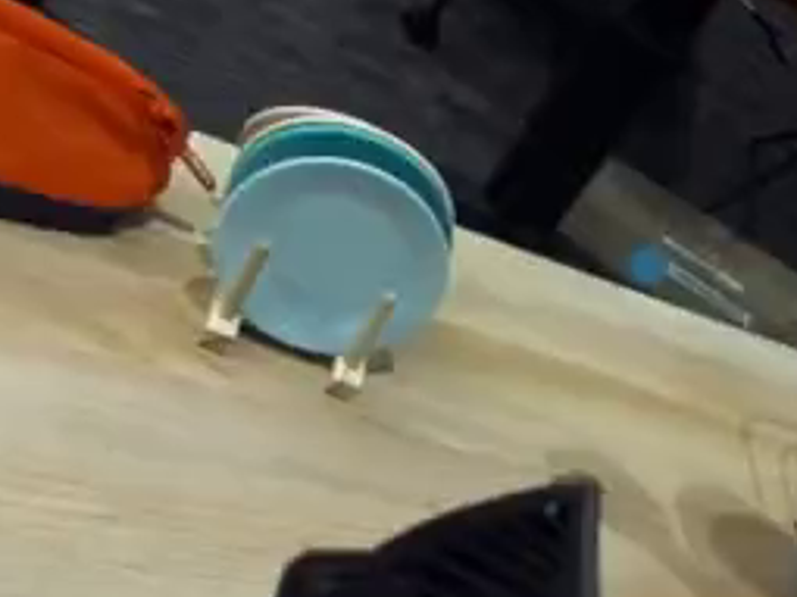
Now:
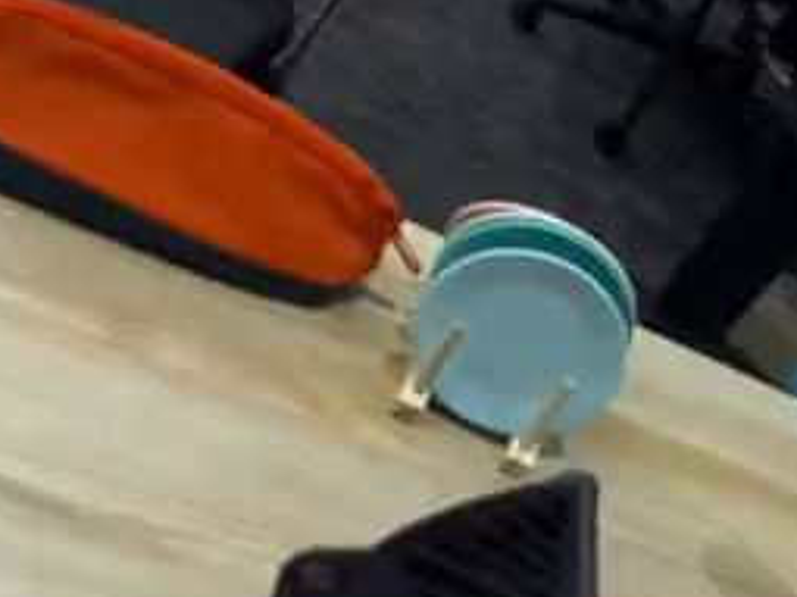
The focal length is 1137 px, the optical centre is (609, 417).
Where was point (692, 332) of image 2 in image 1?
[520, 226]
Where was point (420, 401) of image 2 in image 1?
[230, 328]
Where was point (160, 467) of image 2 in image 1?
out of view
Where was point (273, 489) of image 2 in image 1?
[74, 438]
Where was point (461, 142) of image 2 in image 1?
[259, 39]
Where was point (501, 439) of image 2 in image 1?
[323, 359]
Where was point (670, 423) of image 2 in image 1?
[502, 327]
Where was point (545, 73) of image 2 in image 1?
out of view
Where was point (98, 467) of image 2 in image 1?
out of view
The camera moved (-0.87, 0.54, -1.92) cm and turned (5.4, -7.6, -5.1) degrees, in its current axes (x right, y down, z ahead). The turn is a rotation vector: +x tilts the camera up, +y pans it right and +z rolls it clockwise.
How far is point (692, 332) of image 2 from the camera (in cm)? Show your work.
Match in image 1: (520, 226)
Lens distortion: small
Without the rotation = (520, 226) rotated by (-5.4, 7.6, 5.1) degrees = (684, 335)
Disparity in x = 684 - 692 = -8 px, too small to triangulate
Depth by eye ~ 209.6 cm
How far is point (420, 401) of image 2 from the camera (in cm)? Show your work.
Match in image 1: (230, 328)
Lens distortion: small
Without the rotation = (230, 328) rotated by (-5.4, 7.6, 5.1) degrees = (397, 411)
Disparity in x = 397 - 420 = -23 px
Pixels from centre = 397 - 609 = -212 px
Depth = (focal length * move right - pixels from centre * move ahead) / disparity = (1137 * (-0.87) - (-212) * (-1.92)) / (-23) = (-989.19 - 407.04) / (-23) = -1396.23 / (-23) = 60.7 cm
